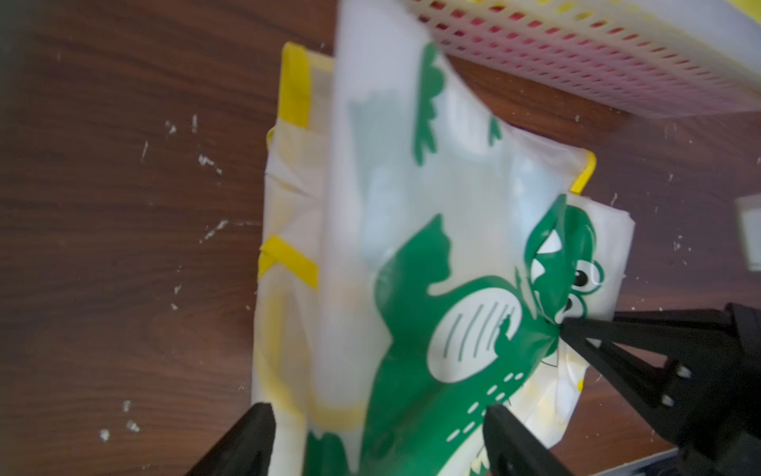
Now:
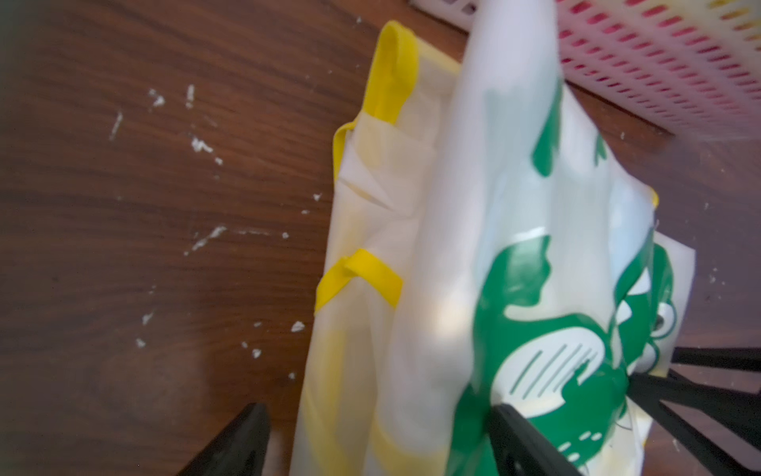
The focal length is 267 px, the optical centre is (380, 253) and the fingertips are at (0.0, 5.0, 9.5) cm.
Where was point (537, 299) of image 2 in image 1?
[448, 272]
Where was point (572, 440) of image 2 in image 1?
[498, 382]
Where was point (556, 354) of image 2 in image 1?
[475, 315]
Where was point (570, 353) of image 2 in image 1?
[489, 311]
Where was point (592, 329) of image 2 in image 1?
[503, 287]
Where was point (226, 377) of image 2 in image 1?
[236, 331]
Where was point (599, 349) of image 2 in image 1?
[515, 304]
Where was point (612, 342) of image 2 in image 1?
[524, 295]
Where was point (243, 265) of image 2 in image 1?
[243, 249]
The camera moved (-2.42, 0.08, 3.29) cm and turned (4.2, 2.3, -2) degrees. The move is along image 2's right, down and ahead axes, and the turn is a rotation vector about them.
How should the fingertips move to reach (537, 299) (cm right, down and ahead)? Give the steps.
Match in image 1: (448, 272)
Lens distortion: small
Corrected for the turn = (448, 272) rotated by (-4.2, -2.3, 2) degrees = (436, 294)
Parallax in x = 436 - 537 = -101 px
Pixels from centre = 436 - 380 = 56 px
Depth = (focal length * move right - pixels from centre * move ahead) / parallax = (267 * (-2.42) - 56 * 3.29) / (-101) = (-646.14 - 184.24) / (-101) = -830.38 / (-101) = 8.2 cm
Right of the camera = (x - centre x) * depth / focal length = (537 - 380) * 8.2 / 267 = 4.8 cm
Down from the camera = (y - centre y) * depth / focal length = (299 - 253) * 8.2 / 267 = 1.4 cm
Offset = (right, down, depth) - fingertips = (4.8, 1.4, 8.2) - (0.0, 5.0, 9.5) = (4.8, -3.6, -1.3) cm
Would the fingertips close on that exact spot? no
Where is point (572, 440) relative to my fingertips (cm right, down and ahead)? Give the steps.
Match in image 1: (498, 382)
Lens distortion: small
Corrected for the turn = (498, 382) rotated by (-4.2, -2.3, 2) degrees = (485, 409)
Parallax in x = 485 - 572 = -87 px
Pixels from centre = 485 - 380 = 105 px
Depth = (focal length * move right - pixels from centre * move ahead) / parallax = (267 * (-2.42) - 105 * 3.29) / (-87) = (-646.14 - 345.45) / (-87) = -991.59 / (-87) = 11.4 cm
Right of the camera ≈ 8.3 cm
Down from the camera ≈ 7.4 cm
Offset = (right, down, depth) - fingertips = (8.3, 7.4, 11.4) - (0.0, 5.0, 9.5) = (8.3, 2.4, 1.9) cm
Would the fingertips close on that exact spot? no
